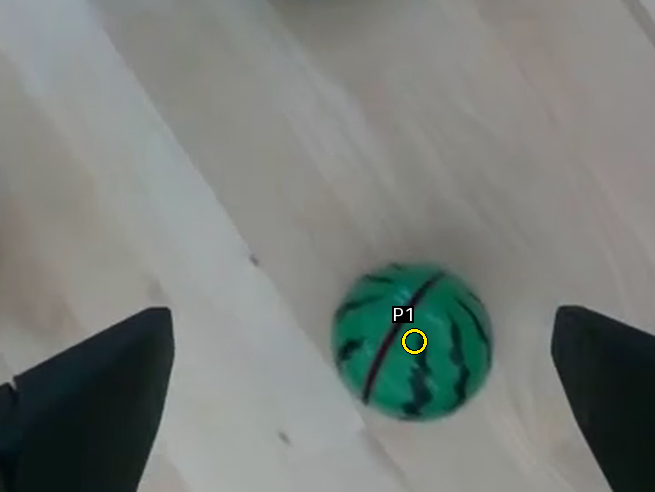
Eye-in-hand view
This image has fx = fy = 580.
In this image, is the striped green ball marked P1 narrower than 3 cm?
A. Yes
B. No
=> B. No
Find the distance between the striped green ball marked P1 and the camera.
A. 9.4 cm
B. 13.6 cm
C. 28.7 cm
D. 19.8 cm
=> D. 19.8 cm
